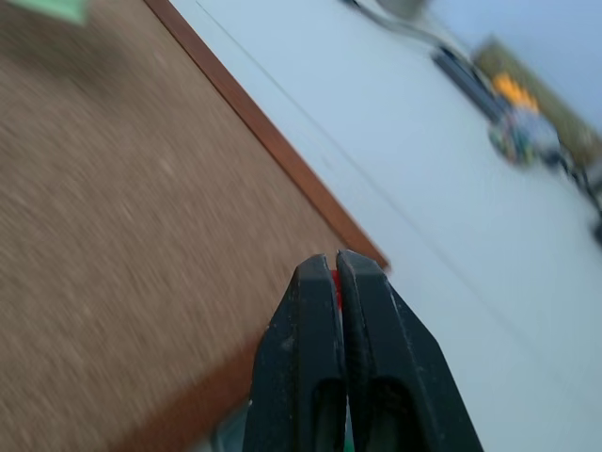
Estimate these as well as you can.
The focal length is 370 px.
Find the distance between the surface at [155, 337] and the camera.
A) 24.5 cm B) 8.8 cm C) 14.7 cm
C
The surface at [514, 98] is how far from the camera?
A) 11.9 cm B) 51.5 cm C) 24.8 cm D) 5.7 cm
B
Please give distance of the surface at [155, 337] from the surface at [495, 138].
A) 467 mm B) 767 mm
A
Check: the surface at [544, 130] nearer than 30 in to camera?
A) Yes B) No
A
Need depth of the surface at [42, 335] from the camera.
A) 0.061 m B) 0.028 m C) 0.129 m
C
